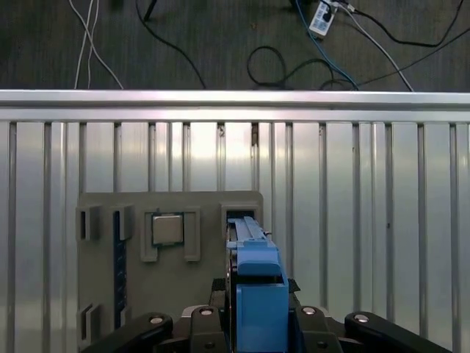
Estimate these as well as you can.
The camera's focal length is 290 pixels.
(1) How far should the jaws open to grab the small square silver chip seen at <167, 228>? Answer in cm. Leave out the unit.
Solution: 3.2
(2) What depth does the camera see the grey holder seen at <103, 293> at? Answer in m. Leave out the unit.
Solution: 0.323
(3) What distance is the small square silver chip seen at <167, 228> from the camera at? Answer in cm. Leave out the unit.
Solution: 31.8
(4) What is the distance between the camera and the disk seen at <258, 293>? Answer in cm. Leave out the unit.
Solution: 12.0
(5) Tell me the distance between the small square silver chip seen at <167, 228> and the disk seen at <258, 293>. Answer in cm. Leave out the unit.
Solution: 21.4
